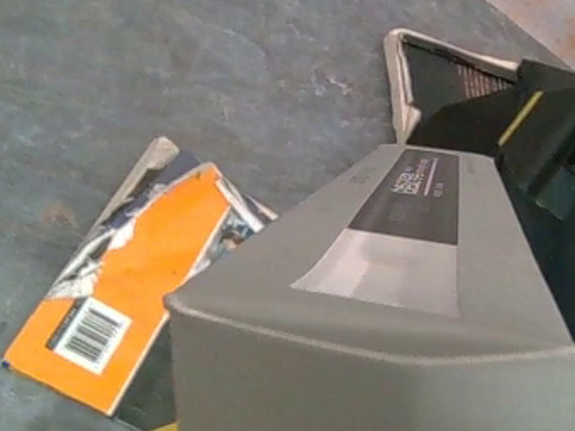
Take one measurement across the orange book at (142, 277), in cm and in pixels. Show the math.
Physical size ~ 15.5 cm
Opposite edges: (82, 401), (198, 163)
Size in pixels = sqrt((198 - 82)**2 + (401 - 163)**2) = 265 px
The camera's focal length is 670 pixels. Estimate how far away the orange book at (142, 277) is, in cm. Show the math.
Depth = focal length * physical size / size in pixels = 670 * 15.5 / 265 = 39.2 cm
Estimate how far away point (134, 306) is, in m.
0.393
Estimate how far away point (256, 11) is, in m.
0.542
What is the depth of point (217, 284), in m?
0.061
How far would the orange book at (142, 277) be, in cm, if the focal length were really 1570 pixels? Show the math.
Depth = focal length * physical size / size in pixels = 1570 * 15.5 / 265 = 91.8 cm
